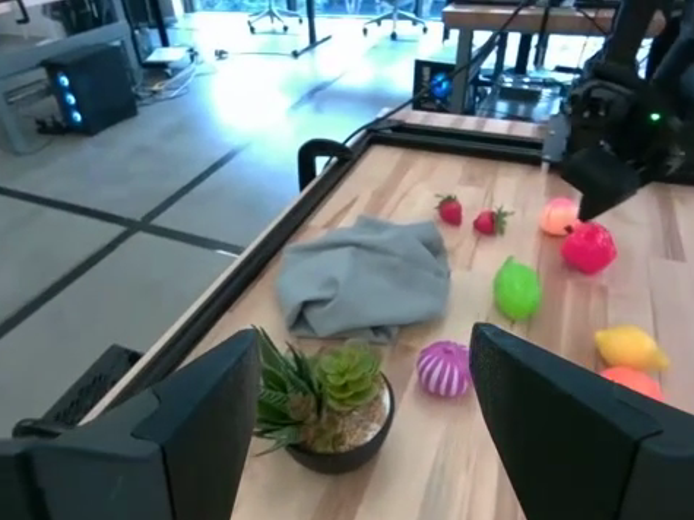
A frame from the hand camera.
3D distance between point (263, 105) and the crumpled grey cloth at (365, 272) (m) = 3.3
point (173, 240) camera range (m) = 2.2
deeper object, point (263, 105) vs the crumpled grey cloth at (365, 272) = point (263, 105)
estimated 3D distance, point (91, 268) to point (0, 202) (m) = 1.0
